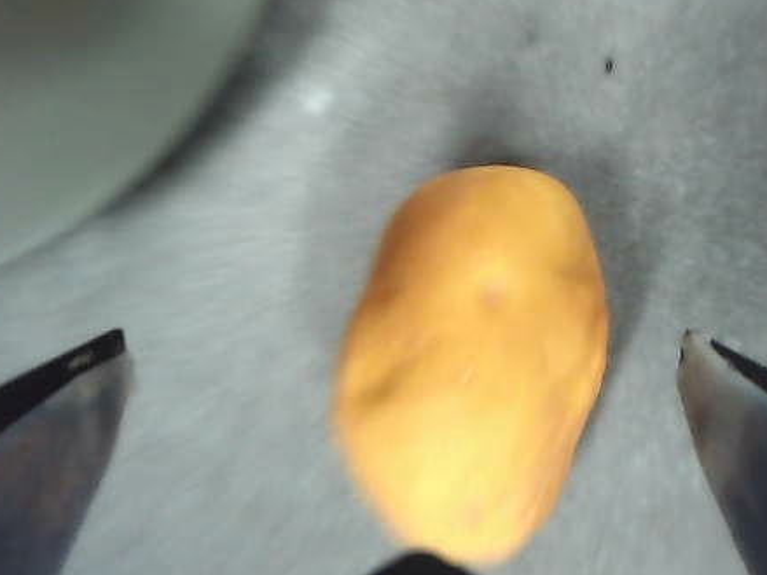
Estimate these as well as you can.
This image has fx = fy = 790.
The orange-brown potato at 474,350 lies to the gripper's right.
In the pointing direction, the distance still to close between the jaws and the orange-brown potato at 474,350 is 3 centimetres.
